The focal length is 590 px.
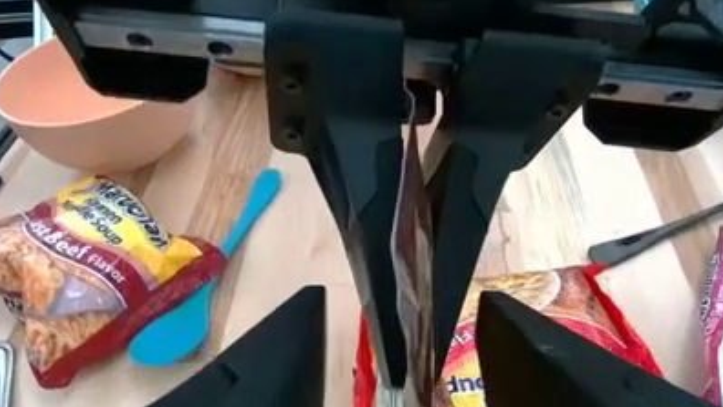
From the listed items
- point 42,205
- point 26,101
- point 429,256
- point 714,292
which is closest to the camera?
point 429,256

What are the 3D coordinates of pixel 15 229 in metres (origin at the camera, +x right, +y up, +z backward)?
(-0.202, -0.015, -0.340)

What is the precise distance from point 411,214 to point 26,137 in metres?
0.367

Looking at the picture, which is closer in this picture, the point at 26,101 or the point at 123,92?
the point at 123,92

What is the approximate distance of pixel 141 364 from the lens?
0.327 metres

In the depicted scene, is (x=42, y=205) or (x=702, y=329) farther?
(x=42, y=205)

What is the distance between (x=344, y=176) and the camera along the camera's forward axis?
129 millimetres

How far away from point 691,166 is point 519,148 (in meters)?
0.326

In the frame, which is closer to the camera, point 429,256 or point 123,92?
point 429,256

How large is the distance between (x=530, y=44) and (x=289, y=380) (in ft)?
0.299

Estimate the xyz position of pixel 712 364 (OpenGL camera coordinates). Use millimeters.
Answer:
(157, -72, -266)

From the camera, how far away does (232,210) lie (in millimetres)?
413

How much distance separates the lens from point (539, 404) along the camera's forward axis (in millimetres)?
76

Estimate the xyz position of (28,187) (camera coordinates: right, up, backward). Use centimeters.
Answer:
(-25.9, 1.3, -45.4)

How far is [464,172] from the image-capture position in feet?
0.437

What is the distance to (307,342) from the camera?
3.19 inches

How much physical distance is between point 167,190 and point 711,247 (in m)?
0.362

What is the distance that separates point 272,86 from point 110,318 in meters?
0.234

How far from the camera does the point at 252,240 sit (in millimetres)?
390

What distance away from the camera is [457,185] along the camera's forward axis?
0.434 feet

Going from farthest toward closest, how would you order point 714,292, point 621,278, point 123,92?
1. point 621,278
2. point 714,292
3. point 123,92

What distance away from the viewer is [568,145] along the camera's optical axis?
432 millimetres

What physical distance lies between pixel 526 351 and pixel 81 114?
0.469m
